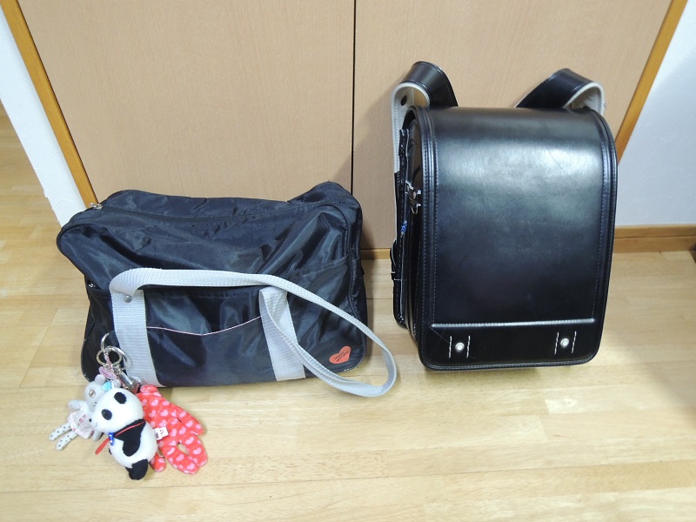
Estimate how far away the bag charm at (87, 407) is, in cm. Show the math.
Edges: (102, 373), (58, 450)
Real size ≈ 11.8 cm
Size in the image = √((102 − 58)² + (450 − 373)²) = 89 px
Focal length ≈ 480 px
Distance = focal length × real size / size in the image = 480 × 11.8 / 89 = 63.6 cm
